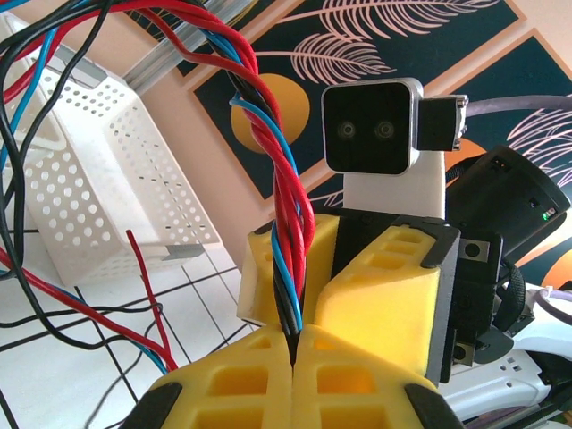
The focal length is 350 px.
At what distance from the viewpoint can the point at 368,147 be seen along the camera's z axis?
0.552ft

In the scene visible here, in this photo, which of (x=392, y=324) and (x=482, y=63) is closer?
(x=392, y=324)

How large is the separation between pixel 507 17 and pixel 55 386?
891 millimetres

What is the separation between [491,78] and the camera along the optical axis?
67.9 cm

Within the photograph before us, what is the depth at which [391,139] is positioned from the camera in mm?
162

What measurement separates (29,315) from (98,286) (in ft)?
0.27

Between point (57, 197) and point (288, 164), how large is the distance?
0.33 m

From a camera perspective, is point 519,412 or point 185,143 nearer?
point 519,412

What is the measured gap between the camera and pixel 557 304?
357mm

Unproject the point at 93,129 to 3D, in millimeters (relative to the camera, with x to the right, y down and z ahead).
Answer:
(-293, -134, 539)

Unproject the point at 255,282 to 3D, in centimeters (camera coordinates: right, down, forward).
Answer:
(-0.9, 2.0, 10.8)

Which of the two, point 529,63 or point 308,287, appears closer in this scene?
point 308,287

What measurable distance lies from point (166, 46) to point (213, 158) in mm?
275

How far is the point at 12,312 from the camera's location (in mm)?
276

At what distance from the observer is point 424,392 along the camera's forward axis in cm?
6.1

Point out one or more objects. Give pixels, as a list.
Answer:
- cables [286, 206]

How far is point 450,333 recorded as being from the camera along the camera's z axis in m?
0.15

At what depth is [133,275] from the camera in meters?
0.42
